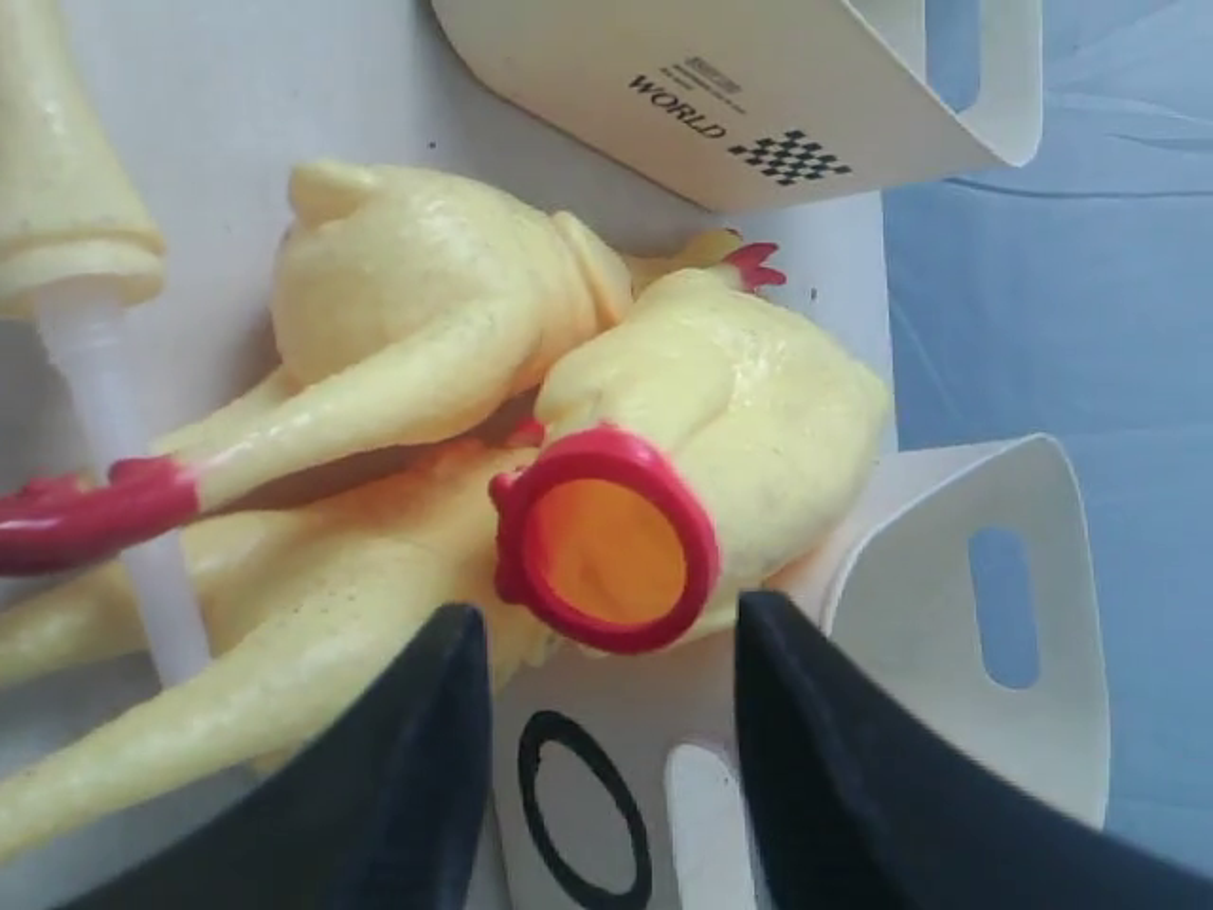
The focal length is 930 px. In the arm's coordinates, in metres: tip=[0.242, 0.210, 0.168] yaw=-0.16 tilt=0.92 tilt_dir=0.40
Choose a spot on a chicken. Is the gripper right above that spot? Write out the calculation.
Chicken: at (713, 427)
Spot straight below the gripper: (178, 599)
Error right in the picture ≈ 0.079 m
Error up in the picture ≈ 0.038 m
Picture right, in the arm's axes = (cos(yaw), sin(yaw)) = (cos(-0.16), sin(-0.16)) = (0.987, -0.159)
Picture up, in the arm's axes = (-sin(yaw), cos(yaw)) = (0.159, 0.987)
Move = error right × picture right + error up × picture up = 0.079 × (0.987, -0.159) + 0.038 × (0.159, 0.987) = (0.084, 0.025) m
Target = tip + move = (0.242, 0.210) + (0.084, 0.025) = (0.326, 0.235) m
Distance to move = √(0.084² + 0.025²) = 0.088 m
Lined up (within 0.02 m)? 0.088 ≥ 0.02, so no
